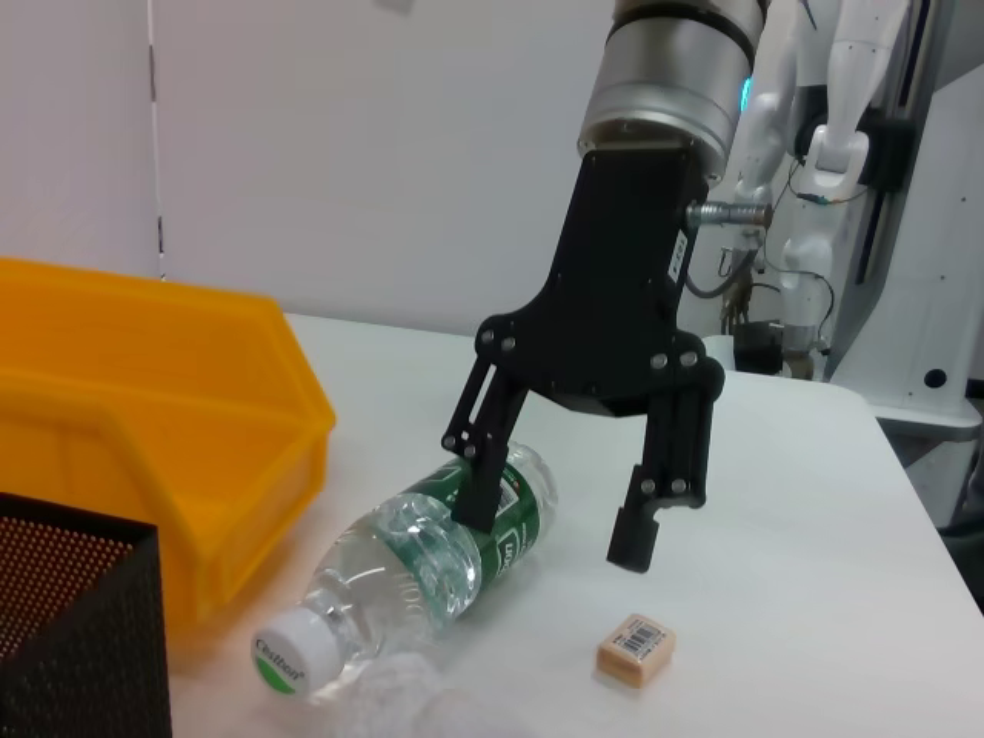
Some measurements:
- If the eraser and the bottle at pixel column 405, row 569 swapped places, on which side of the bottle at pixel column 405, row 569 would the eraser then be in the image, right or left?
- Left.
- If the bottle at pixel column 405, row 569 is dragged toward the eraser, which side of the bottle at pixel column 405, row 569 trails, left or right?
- Left.
